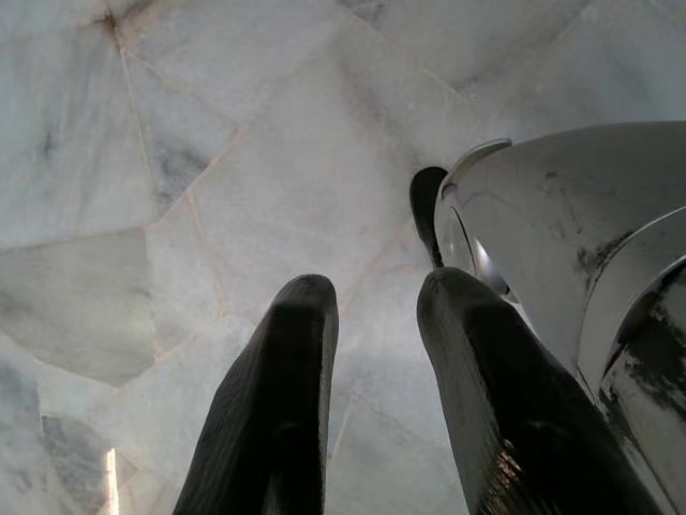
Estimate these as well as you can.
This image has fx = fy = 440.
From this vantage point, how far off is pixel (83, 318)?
I'd say 74.1 cm.
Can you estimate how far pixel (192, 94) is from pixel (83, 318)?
41.9 cm
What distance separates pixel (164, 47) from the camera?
Looks like 66.1 cm.
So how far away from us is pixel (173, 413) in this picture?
74.4 cm from the camera.
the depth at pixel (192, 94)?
I'd say 66.4 cm.
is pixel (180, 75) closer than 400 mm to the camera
Nope
